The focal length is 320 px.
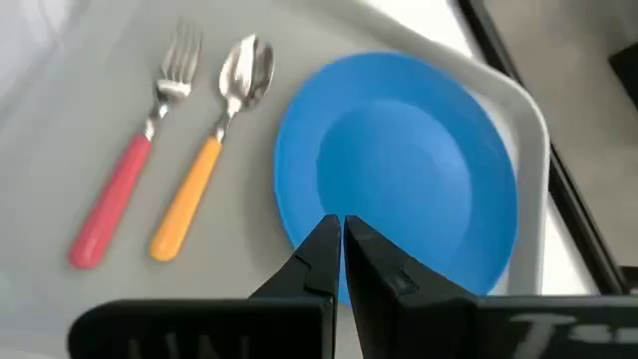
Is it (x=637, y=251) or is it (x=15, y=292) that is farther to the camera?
(x=637, y=251)

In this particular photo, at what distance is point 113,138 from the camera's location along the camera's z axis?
23.2 centimetres

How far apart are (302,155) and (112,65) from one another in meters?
0.160

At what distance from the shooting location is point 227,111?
262mm

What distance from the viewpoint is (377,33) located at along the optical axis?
0.331m

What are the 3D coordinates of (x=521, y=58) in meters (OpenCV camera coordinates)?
(1.067, -0.638, 1.676)

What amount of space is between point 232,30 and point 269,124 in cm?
9.2

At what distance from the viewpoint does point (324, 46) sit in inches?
12.25

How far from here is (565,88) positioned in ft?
5.738

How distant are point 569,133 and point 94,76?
2.114 meters

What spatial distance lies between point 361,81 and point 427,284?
0.262 m

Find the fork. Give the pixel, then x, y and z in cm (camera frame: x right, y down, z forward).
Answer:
(115, 204), at (-13.8, 1.7, 21.9)

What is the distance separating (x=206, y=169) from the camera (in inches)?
9.56

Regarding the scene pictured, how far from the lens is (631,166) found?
181.1cm

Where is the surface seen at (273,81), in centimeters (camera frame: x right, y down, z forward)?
(-3.9, -8.7, 28.4)

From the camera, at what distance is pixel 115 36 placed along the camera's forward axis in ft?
0.817

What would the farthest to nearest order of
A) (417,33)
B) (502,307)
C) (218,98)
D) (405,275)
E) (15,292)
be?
(417,33) > (218,98) > (15,292) > (405,275) > (502,307)

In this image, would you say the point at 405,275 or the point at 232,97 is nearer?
the point at 405,275
